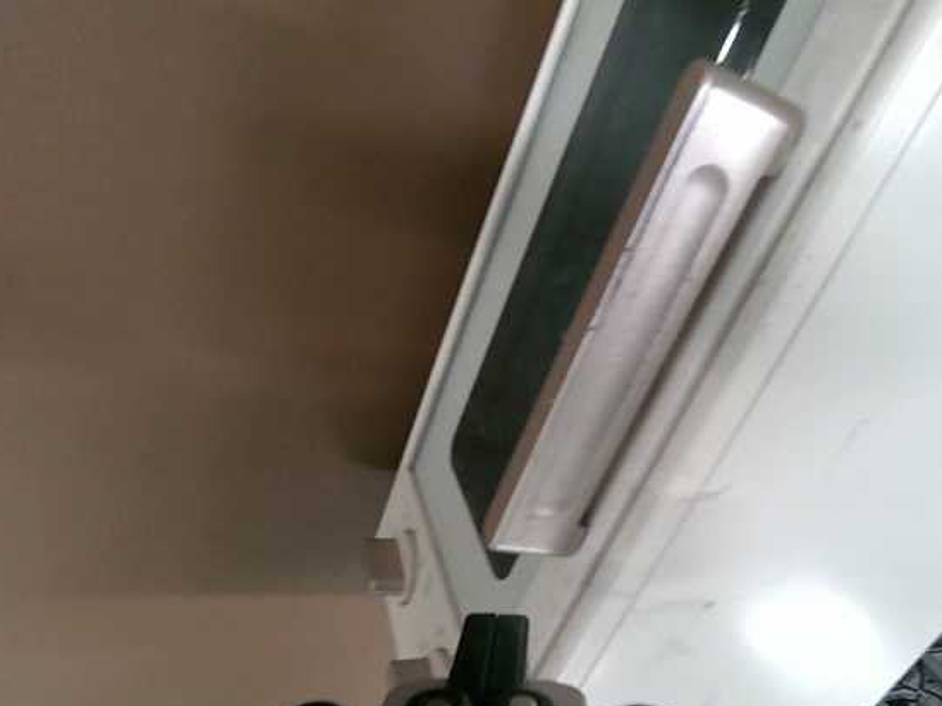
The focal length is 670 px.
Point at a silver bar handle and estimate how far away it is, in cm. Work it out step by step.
Position in the image: (643, 327)
Endpoints: (517, 554), (753, 82)
Size in the image = √((753 - 517)² + (554 - 82)²) = 528 px
Real size ≈ 13.3 cm
Depth = focal length · real size / size in the image = 670 · 13.3 / 528 = 16.9 cm
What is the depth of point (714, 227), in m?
0.150
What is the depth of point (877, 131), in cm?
13.4
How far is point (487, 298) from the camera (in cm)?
29.8
